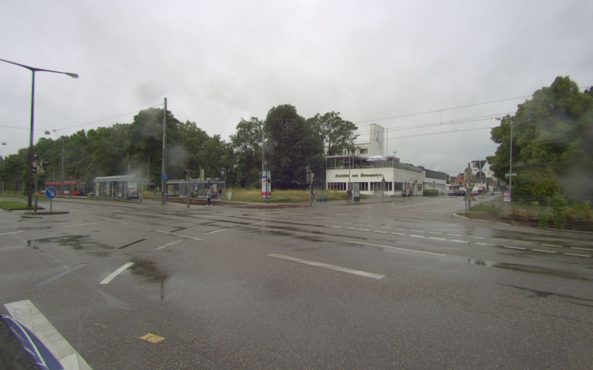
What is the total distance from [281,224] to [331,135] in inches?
2426

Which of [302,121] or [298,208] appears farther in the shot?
[302,121]

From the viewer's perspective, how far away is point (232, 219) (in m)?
17.3

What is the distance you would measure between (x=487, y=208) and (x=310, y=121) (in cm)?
4728

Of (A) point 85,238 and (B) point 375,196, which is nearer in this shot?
(A) point 85,238

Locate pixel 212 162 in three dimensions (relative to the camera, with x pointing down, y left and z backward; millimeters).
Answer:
(-5024, 19415, -75782)

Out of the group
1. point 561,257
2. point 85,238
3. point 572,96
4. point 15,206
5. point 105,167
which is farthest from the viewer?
point 105,167

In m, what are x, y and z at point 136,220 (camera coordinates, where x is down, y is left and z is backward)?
(1.73, 7.98, -16.38)

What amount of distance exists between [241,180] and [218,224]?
194 feet

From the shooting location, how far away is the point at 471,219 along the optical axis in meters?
18.5

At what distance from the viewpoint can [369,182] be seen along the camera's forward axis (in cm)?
5816

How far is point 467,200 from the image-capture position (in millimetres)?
23817

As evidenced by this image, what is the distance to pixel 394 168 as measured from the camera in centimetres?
5615

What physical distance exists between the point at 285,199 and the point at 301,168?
943 inches

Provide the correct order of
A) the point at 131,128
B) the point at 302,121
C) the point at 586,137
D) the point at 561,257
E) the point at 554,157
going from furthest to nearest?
the point at 131,128
the point at 302,121
the point at 554,157
the point at 586,137
the point at 561,257

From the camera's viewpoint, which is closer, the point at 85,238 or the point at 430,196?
the point at 85,238

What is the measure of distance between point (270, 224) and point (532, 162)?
135 ft

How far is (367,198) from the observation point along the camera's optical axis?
48.9m

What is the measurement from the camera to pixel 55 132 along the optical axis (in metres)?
36.9

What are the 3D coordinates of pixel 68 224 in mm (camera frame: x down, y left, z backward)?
(1634, 9616, -13785)

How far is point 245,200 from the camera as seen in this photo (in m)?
42.2

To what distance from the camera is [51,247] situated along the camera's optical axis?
26.8 ft

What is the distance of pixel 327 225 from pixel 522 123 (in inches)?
1744
